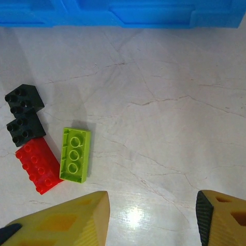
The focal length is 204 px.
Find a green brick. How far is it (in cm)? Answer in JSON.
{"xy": [75, 154], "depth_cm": 24.8}
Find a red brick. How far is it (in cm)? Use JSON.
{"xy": [37, 164], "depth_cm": 24.6}
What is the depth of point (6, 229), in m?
0.061
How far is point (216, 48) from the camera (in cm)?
21.2
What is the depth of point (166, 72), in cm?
22.5
